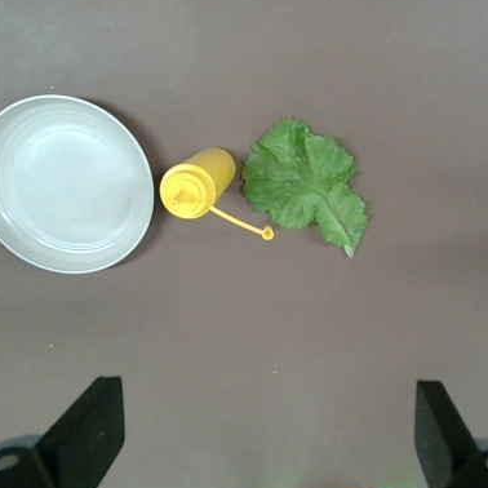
### Someone meant to say 'the left one' of the green lettuce leaf and the yellow squeeze bottle near (195, 182), as the camera sees them, but said 'the right one' by mistake. Which did they intend, the yellow squeeze bottle near (195, 182) or the green lettuce leaf?
the yellow squeeze bottle

### Suppose the yellow squeeze bottle near (195, 182) and the green lettuce leaf switched positions. On which side of the yellow squeeze bottle near (195, 182) would the green lettuce leaf then be, left or right?
left

